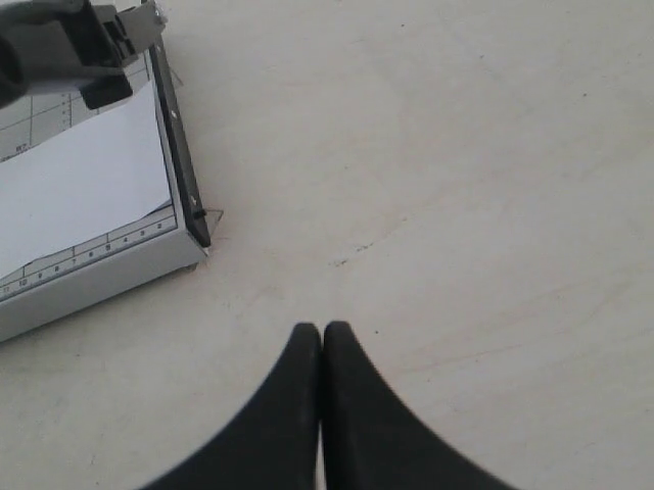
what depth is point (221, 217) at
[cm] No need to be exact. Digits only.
32
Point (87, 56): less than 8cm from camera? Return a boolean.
false
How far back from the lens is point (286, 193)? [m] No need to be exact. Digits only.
0.32
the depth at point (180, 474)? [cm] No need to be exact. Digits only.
6
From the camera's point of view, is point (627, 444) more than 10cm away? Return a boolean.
true
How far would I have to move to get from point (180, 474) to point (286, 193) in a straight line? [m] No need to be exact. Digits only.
0.26
